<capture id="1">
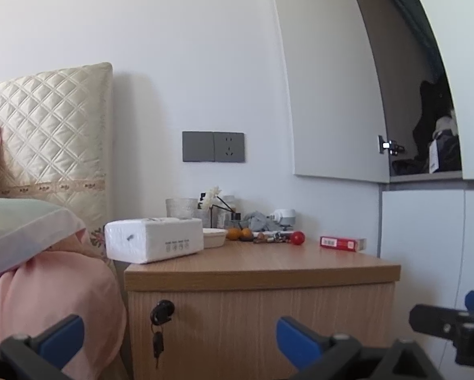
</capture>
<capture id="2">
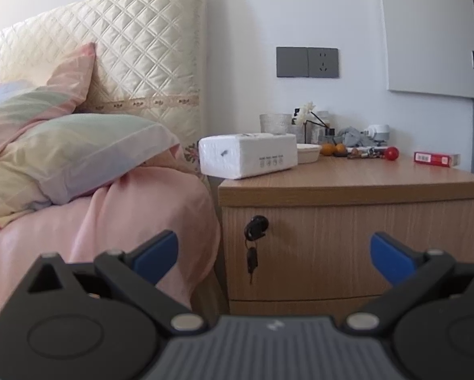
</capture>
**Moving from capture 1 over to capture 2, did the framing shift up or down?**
down

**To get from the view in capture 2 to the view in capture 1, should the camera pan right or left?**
right

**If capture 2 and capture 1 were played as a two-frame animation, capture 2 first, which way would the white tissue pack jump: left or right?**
left

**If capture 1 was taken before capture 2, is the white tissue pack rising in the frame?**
yes

